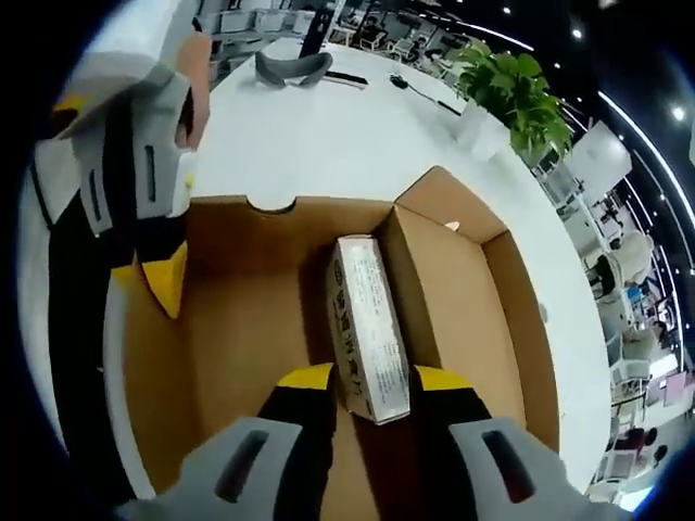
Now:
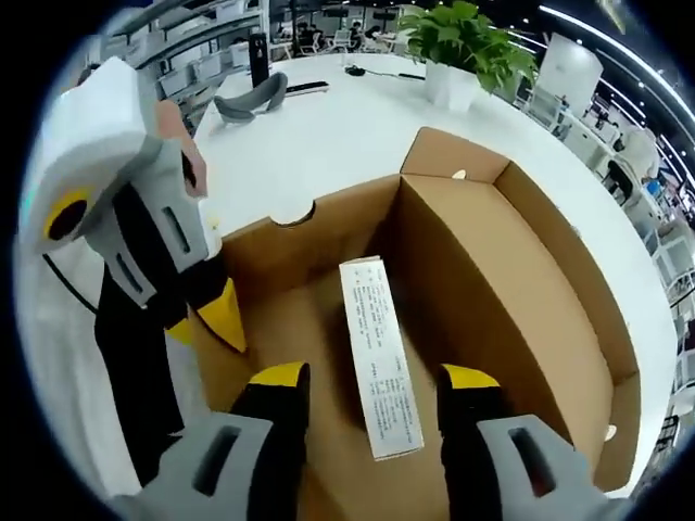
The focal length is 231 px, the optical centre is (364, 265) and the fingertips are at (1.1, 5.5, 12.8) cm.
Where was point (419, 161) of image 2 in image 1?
[418, 198]
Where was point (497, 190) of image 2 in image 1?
[483, 252]
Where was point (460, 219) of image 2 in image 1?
[433, 268]
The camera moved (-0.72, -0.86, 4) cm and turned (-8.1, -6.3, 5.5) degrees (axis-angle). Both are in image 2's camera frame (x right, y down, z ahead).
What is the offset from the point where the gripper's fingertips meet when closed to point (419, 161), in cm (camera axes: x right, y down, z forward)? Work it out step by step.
Same point in image 1: (418, 198)
Lens distortion: too large to triangulate
Depth: about 14.5 cm
Right of the camera: about 3.8 cm
Down from the camera: about -7.2 cm
From the fingertips = (right, down, depth) - fingertips = (3.8, -7.2, 14.5) - (1.1, 5.5, 12.8) = (2.7, -12.7, 1.7) cm
Between the fingers? no
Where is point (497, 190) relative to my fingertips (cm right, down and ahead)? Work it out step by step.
Same point in image 1: (483, 252)
Lens distortion: too large to triangulate
Depth: about 21.6 cm
Right of the camera: about 14.8 cm
Down from the camera: about -8.3 cm
From the fingertips = (right, down, depth) - fingertips = (14.8, -8.3, 21.6) - (1.1, 5.5, 12.8) = (13.7, -13.8, 8.8) cm
Between the fingers? no
